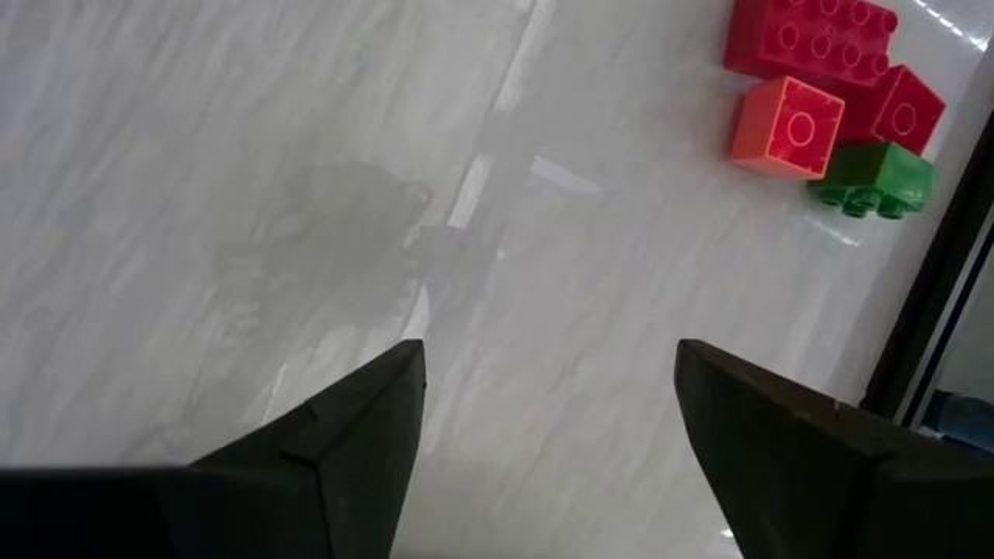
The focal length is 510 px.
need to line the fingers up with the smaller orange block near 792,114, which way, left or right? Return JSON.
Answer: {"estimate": "right"}
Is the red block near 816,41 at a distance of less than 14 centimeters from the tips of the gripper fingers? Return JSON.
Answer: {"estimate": false}
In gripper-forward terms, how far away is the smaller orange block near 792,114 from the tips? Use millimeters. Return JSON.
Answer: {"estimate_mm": 116}
